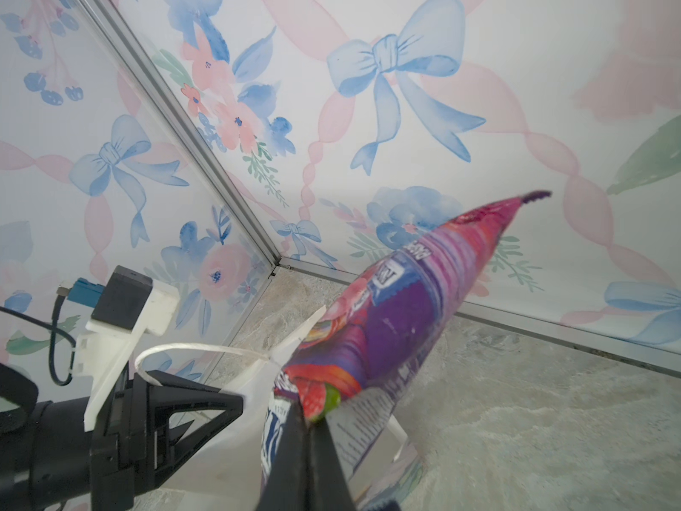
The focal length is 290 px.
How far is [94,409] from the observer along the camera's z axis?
171 mm

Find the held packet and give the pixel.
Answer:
(407, 318)

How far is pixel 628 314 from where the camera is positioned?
0.402 metres

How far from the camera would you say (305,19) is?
307 mm

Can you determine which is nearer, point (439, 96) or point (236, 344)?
point (439, 96)

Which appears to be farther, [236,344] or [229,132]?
[236,344]

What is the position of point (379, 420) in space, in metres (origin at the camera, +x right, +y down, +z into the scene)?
(0.012, 0.050, 0.094)

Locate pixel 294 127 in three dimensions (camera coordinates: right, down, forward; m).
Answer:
(-0.071, -0.179, 0.421)

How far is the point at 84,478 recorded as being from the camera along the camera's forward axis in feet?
0.531

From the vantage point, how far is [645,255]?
0.340 metres

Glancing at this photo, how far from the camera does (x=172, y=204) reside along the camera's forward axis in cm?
53.3

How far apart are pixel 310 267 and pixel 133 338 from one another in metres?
0.517

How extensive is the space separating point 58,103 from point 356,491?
2.003ft

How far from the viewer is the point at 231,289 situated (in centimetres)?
68.4

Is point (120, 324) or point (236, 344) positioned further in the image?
point (236, 344)

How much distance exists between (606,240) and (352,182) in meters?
0.303

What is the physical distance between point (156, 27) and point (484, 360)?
2.187 feet

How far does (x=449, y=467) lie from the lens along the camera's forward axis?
1.252 ft
